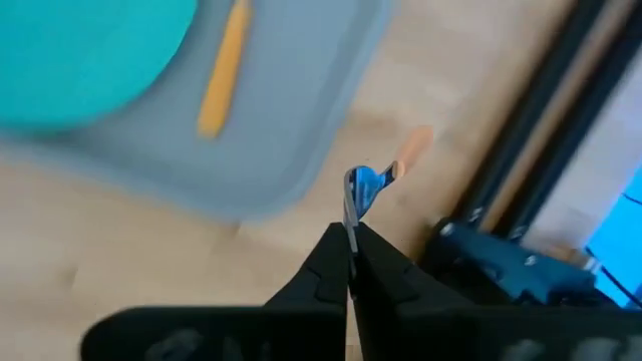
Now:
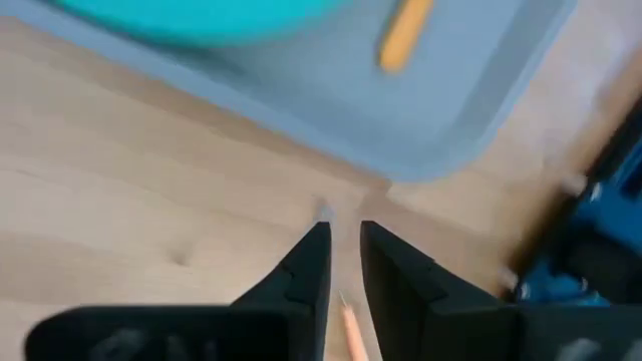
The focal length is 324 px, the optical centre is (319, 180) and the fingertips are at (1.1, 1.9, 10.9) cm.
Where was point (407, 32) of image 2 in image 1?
[216, 105]
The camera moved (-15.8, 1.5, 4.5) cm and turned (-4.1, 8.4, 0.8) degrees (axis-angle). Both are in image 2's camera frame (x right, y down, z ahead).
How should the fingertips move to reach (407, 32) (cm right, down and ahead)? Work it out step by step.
In image 1: (216, 105)
Lens distortion: small
With the camera's turn undone = (216, 105) rotated by (4.1, -8.4, -0.8) degrees = (157, 77)
Parallax in x = 157 - 407 = -250 px
Pixels from centre = 157 - 319 = -162 px
Depth = (focal length * move right - pixels from centre * move ahead) / parallax = (324 * (-15.8) - (-162) * 4.5) / (-250) = (-5119.2 - (-729)) / (-250) = -4390.2 / (-250) = 17.6 cm
Right of the camera = (x - centre x) * depth / focal length = (407 - 319) * 17.6 / 324 = 4.8 cm
Down from the camera = (y - centre y) * depth / focal length = (32 - 180) * 17.6 / 324 = -8.0 cm
From the fingertips = (right, down, depth) - fingertips = (4.8, -8.0, 17.6) - (1.1, 1.9, 10.9) = (3.7, -9.9, 6.7) cm
Between the fingers? no
